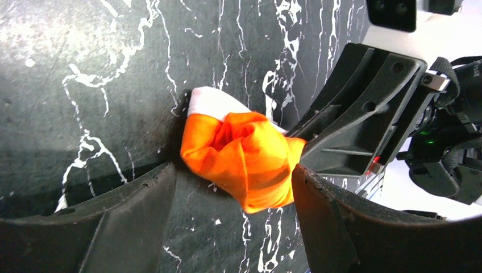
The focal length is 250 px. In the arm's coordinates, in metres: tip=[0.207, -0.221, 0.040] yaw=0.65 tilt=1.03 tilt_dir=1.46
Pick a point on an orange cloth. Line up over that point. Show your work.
Orange cloth: at (236, 152)
Spot straight below the gripper: (232, 168)
Offset right in the picture: about -0.008 m
Offset up in the picture: about 0.013 m
Picture right, in the arm's axes = (cos(yaw), sin(yaw)) = (cos(0.65), sin(0.65)) = (0.796, 0.605)
Picture up, in the arm's axes = (-sin(yaw), cos(yaw)) = (-0.605, 0.796)
Move = offset right * picture right + offset up * picture up = -0.008 * (0.796, 0.605) + 0.013 * (-0.605, 0.796) = (-0.014, 0.006) m
Goal = tip + move = (0.207, -0.221) + (-0.014, 0.006) = (0.193, -0.215) m
Distance to move = sqrt((-0.014)^2 + 0.006^2) = 0.015 m
Lined up before moving (within 0.02 m)? 0.015 < 0.02, so yes
